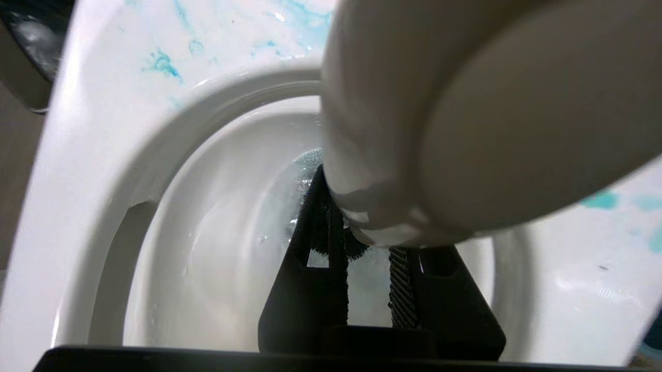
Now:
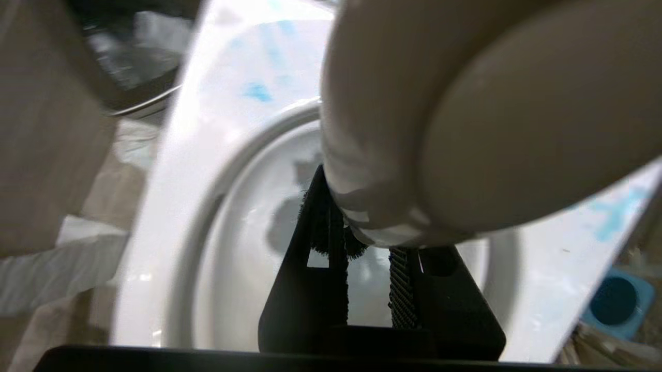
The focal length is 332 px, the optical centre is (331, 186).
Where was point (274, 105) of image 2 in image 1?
[188, 80]
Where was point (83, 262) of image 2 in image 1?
hidden
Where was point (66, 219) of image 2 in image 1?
hidden
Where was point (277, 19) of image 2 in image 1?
out of view
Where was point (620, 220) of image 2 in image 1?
out of view
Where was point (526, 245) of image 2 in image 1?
[545, 260]
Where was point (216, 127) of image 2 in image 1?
[113, 113]
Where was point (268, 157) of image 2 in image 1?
[213, 153]
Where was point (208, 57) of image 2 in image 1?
[98, 20]
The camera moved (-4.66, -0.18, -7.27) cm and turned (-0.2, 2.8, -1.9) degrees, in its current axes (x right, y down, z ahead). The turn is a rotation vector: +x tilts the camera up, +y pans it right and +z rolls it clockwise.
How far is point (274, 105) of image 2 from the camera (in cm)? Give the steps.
Match in image 1: (188, 80)
Lens distortion: small
Corrected for the turn = (188, 80) rotated by (0.2, -2.8, 1.9) degrees = (172, 71)
Disparity in x = 172 − 274 = -102 px
Pixels from centre = 172 − 331 = -159 px
Depth = (focal length × move right − pixels from centre × move ahead) ÷ disparity = (332 × (-4.66) − (-159) × (-7.27)) ÷ (-102) = (-1547.12 − 1155.93) ÷ (-102) = -2703.05 ÷ (-102) = 26.5 cm
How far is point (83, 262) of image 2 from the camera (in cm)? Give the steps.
Match in image 1: hidden, so can't triangulate
Estimated depth ≈ 57.7 cm
